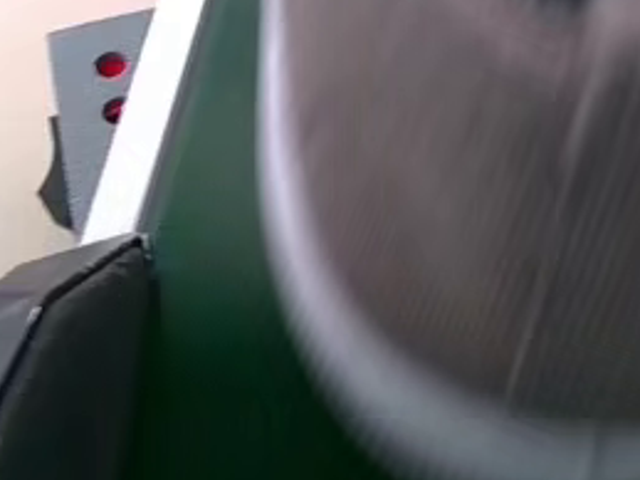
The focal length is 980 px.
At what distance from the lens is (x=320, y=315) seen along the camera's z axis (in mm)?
88

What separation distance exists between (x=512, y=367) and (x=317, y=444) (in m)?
0.027

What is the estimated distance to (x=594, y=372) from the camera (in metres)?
0.068

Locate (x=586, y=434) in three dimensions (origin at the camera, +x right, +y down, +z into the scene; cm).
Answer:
(2.1, 1.5, 7.4)

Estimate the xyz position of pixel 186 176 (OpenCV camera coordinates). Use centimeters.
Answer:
(-1.4, -0.7, 10.9)

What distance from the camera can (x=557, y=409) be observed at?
0.235ft

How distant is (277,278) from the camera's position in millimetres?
99

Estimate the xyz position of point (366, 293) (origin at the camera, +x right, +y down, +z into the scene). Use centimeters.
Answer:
(0.4, 0.4, 7.7)

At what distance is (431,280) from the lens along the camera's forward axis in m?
0.069

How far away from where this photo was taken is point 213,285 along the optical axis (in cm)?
10.0

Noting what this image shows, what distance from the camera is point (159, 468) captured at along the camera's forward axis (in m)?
0.094

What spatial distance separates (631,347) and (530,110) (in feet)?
0.065

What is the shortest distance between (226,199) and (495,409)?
0.142 feet

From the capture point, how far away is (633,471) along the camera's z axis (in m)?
0.079

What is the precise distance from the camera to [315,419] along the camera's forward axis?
9.2 cm
